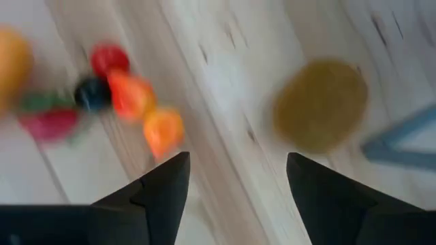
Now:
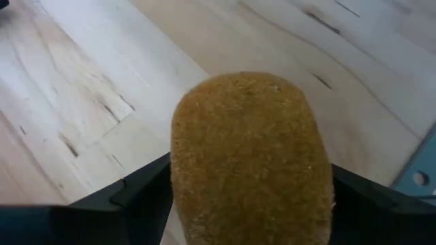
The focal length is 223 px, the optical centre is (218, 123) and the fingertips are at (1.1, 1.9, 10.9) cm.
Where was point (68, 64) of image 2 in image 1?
out of view
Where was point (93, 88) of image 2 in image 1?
[224, 17]
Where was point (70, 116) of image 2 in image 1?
[206, 32]
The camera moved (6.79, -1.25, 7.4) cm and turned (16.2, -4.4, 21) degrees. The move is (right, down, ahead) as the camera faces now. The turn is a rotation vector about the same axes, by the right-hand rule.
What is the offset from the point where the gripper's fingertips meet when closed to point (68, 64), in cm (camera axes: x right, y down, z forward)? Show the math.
In image 1: out of view, so can't triangulate
Estimated depth ≈ 12.9 cm
Right of the camera ≈ -8.8 cm
Down from the camera ≈ -3.5 cm
From the fingertips = (right, down, depth) - fingertips = (-8.8, -3.5, 12.9) - (1.1, 1.9, 10.9) = (-9.9, -5.4, 2.0) cm
Is that point where the fingertips would close? no
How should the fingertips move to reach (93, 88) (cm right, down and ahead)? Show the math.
In image 1: (224, 17)
Lens distortion: small
Corrected for the turn = (224, 17) rotated by (-16.2, 4.4, -21) degrees = (215, 87)
Parallax in x = 215 - 93 = 122 px
Pixels from centre = 215 - 218 = -3 px
Depth = (focal length · move right - pixels from centre · move ahead) / parallax = (223 · 6.79 - (-3) · 7.4) / 122 = (1514.17 - (-22.2)) / 122 = 1536.37 / 122 = 12.6 cm
Right of the camera = (x - centre x) · depth / focal length = (93 - 218) · 12.6 / 223 = -7.1 cm
Down from the camera = (y - centre y) · depth / focal length = (88 - 123) · 12.6 / 223 = -2.0 cm
From the fingertips = (right, down, depth) - fingertips = (-7.1, -2.0, 12.6) - (1.1, 1.9, 10.9) = (-8.2, -3.9, 1.7) cm
Is that point where the fingertips would close? no
